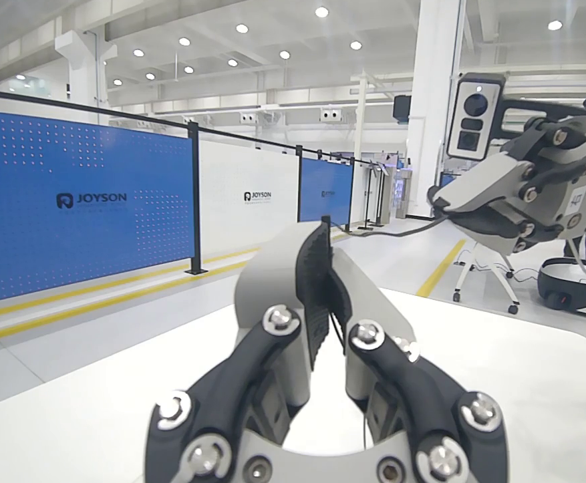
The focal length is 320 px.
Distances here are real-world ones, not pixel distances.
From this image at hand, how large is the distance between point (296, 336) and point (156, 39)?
7.40 m

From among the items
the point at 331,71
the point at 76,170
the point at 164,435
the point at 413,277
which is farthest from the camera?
the point at 331,71

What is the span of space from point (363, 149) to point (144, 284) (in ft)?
15.31

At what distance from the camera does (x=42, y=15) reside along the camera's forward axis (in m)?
5.28

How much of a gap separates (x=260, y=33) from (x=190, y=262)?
4766 mm

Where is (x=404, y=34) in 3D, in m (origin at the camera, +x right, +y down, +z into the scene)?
(1.798, -3.384, 5.033)

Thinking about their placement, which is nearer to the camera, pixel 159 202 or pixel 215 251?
pixel 159 202

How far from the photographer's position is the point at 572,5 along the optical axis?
12.435 feet

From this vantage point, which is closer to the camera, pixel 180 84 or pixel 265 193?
pixel 265 193

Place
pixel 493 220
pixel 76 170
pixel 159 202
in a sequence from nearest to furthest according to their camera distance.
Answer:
pixel 493 220 → pixel 76 170 → pixel 159 202

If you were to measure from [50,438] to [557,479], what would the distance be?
452 millimetres

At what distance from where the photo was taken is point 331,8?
489.4 centimetres

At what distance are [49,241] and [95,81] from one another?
18.044 ft

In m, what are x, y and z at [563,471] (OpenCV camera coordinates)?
(0.241, 0.209, 0.245)

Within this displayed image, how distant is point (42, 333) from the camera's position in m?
1.65

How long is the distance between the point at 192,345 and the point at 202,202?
7.459 feet

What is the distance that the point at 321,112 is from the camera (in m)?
5.80

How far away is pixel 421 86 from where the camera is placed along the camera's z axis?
3.91 m

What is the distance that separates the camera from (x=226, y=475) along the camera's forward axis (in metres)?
0.06

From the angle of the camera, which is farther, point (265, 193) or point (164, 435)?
point (265, 193)

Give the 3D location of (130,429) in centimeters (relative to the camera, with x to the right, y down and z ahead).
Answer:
(-15.3, 17.7, 30.3)

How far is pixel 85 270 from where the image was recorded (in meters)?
2.00

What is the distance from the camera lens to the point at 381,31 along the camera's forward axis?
516.7cm
